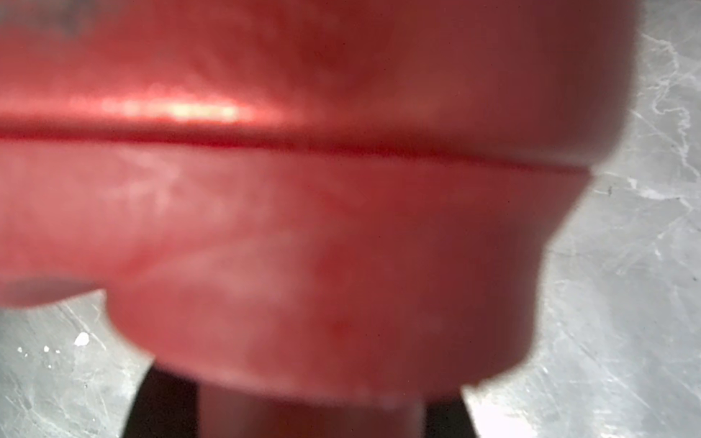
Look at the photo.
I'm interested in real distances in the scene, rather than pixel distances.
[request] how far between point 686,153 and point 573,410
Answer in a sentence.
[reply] A straight line from point 686,153 to point 573,410 would be 131 mm long.
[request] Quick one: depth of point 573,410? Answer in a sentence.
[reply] The camera is separated from point 573,410 by 278 mm.
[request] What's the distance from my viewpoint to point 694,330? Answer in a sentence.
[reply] Measured from the camera, point 694,330 is 261 mm away.
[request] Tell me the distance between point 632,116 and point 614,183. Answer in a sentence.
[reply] The Euclidean distance from point 632,116 to point 614,183 measures 32 mm.
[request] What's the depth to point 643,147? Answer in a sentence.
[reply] Relative to the camera, point 643,147 sits at a depth of 255 mm.
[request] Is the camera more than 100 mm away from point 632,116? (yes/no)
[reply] Yes.
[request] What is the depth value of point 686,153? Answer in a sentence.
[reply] Looking through the camera, point 686,153 is about 251 mm away.
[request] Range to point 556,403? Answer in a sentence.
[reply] The depth of point 556,403 is 279 mm.
